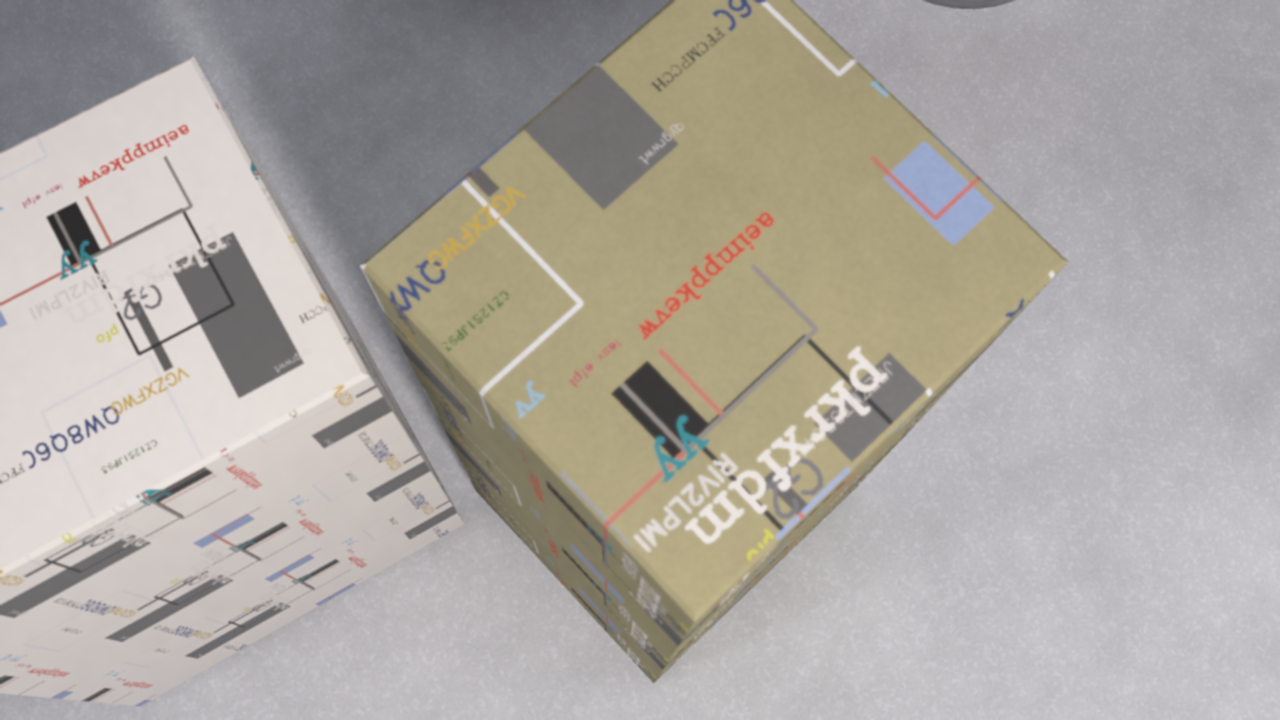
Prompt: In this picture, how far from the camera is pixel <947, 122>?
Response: That's 432 mm.

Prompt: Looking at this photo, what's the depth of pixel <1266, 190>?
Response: Approximately 428 mm.

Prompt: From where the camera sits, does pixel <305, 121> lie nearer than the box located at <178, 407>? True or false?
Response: False.

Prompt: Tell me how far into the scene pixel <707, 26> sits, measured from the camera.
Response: Around 225 mm.

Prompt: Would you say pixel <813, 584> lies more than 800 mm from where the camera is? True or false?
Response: False.

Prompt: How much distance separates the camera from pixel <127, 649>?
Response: The camera is 322 mm from pixel <127, 649>.

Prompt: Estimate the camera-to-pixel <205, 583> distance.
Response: That's 306 mm.

